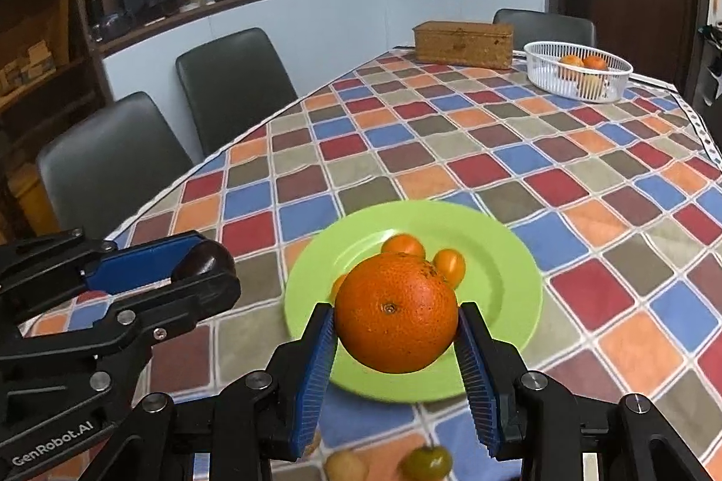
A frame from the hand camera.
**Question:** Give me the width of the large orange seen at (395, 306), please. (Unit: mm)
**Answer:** ~37mm

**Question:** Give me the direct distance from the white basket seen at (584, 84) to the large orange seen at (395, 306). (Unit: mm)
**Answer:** ~737mm

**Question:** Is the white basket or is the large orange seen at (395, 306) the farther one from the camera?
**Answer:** the white basket

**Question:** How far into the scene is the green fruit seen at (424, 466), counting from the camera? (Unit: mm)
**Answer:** ~180mm

